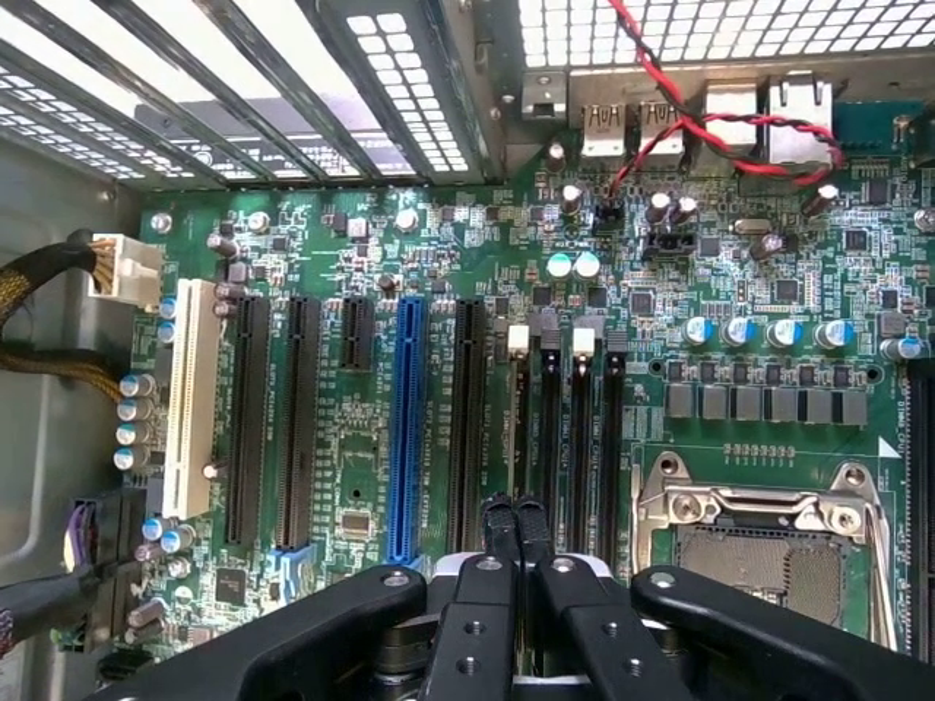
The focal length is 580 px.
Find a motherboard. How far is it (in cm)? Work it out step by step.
Location: (390, 358)
Edges: (132, 386), (905, 377)
Size in pixels = sqrt((905 - 132)^2 + (386 - 377)^2) = 773 px
Actual size: about 26.5 cm
Depth = focal length * actual size / size in pixels = 580 * 26.5 / 773 = 19.9 cm
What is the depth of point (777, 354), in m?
0.185
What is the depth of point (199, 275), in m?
0.219
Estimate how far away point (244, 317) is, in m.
0.207
